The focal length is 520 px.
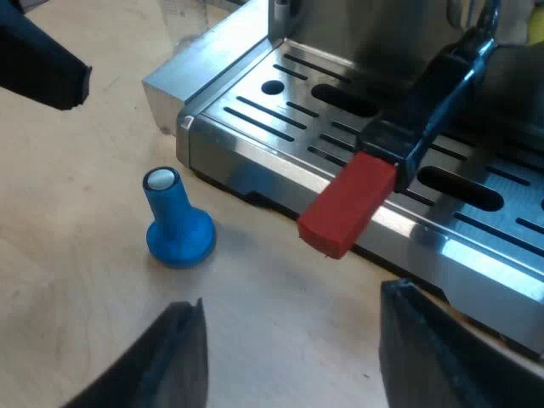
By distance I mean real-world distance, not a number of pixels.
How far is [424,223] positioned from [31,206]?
315mm

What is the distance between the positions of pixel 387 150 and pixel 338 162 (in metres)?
0.14

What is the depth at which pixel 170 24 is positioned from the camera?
516 millimetres

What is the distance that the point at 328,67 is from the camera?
1.391ft

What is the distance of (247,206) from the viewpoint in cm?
41.3

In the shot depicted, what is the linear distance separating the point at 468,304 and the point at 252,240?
0.16 metres

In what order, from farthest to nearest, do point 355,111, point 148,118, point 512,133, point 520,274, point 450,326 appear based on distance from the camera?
point 148,118, point 355,111, point 512,133, point 520,274, point 450,326

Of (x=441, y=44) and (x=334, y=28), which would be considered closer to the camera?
(x=441, y=44)

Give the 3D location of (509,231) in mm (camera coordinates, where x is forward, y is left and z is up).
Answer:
(311, -137, -11)

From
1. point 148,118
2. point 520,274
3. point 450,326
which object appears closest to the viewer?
point 450,326

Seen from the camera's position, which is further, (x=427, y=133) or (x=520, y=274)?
(x=520, y=274)

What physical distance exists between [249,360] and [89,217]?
184 millimetres

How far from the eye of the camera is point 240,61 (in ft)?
1.47

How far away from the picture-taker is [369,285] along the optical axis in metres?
0.36

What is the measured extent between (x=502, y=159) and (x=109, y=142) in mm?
329

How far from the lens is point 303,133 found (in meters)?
0.38

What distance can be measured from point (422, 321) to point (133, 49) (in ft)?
1.76

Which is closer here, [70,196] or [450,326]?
[450,326]

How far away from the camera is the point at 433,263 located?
0.32 meters

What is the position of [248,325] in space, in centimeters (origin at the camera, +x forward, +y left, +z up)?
(34.8, 2.1, -7.6)

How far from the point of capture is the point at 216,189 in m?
0.43

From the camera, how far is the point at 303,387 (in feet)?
1.05

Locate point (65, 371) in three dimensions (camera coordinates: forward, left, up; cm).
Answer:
(33.8, 13.8, -10.3)
